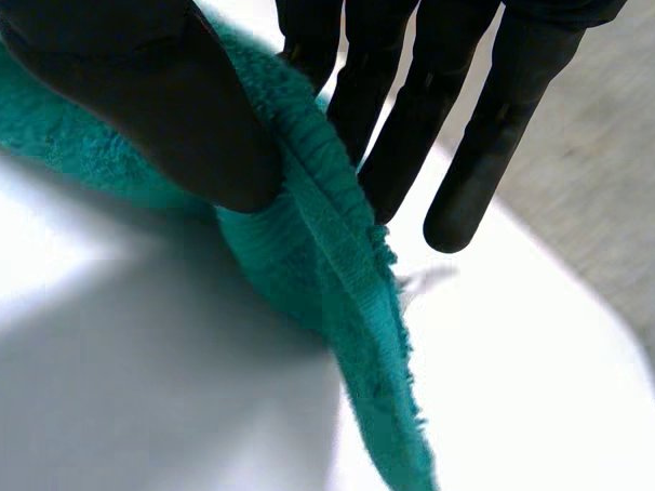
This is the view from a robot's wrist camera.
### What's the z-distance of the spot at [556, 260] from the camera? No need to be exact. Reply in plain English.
I'd estimate 57 cm.

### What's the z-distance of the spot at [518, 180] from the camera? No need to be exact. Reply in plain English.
I'd estimate 57 cm.

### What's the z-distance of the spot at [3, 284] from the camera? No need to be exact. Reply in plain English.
I'd estimate 13 cm.

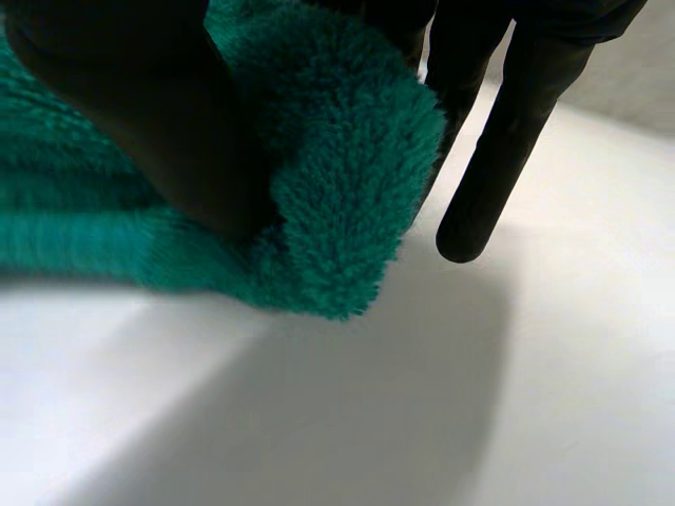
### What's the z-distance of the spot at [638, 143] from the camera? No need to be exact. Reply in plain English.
I'd estimate 46 cm.

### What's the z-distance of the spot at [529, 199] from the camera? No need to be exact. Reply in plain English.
I'd estimate 23 cm.

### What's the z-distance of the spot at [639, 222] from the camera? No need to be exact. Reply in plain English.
I'd estimate 24 cm.

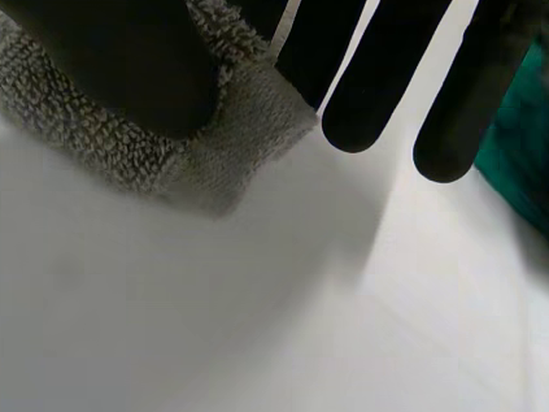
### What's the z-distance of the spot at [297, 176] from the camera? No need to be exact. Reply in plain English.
I'd estimate 17 cm.

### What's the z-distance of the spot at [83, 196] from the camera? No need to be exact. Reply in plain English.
I'd estimate 13 cm.

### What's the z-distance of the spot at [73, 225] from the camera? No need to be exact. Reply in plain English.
I'd estimate 12 cm.

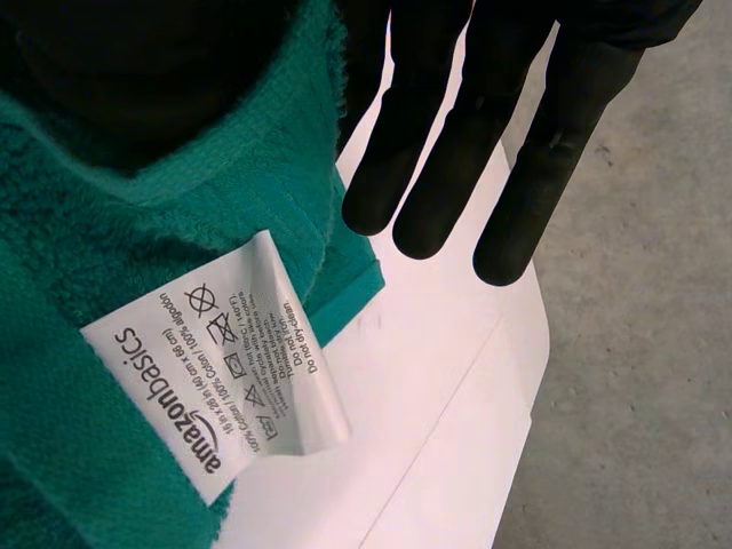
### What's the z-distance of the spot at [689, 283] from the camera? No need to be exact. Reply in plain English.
I'd estimate 51 cm.

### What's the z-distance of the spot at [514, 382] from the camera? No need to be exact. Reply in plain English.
I'd estimate 45 cm.

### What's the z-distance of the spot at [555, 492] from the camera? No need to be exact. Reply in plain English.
I'd estimate 70 cm.

